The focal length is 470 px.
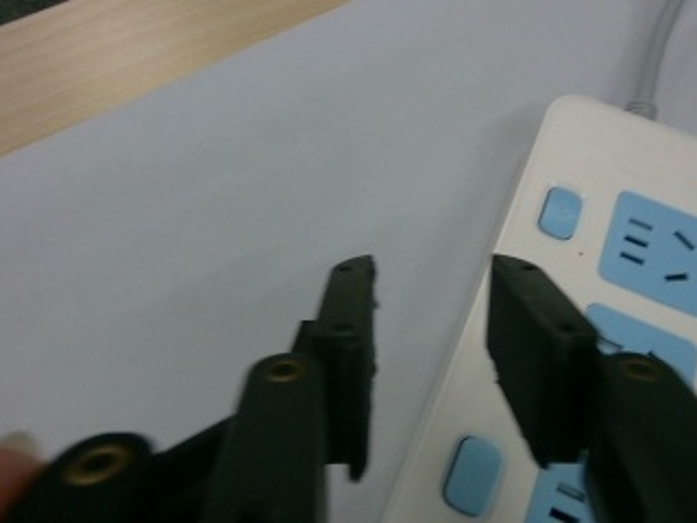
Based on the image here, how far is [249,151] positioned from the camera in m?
0.198

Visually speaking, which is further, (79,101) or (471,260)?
(79,101)

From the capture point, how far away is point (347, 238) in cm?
18.2

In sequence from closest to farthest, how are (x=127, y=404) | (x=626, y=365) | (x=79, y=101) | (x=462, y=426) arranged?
1. (x=626, y=365)
2. (x=462, y=426)
3. (x=127, y=404)
4. (x=79, y=101)

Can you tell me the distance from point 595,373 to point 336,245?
12.3 cm

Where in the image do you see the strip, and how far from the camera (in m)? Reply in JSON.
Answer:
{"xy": [639, 197], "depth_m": 0.147}

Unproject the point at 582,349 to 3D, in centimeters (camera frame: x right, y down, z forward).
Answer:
(3.6, 1.3, 6.8)

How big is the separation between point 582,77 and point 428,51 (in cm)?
7.2

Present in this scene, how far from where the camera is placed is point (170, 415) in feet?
0.533

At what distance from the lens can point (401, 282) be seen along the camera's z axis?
175 mm

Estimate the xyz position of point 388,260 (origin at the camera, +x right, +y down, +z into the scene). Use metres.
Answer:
(0.016, 0.000, 0.178)

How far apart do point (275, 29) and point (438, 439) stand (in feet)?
0.700

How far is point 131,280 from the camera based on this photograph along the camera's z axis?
180 mm

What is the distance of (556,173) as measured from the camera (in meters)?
0.152

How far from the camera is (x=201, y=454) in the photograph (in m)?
0.068

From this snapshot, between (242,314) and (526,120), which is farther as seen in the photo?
(526,120)

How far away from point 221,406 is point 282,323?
1.33 inches

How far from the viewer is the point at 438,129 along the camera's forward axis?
19.8 cm
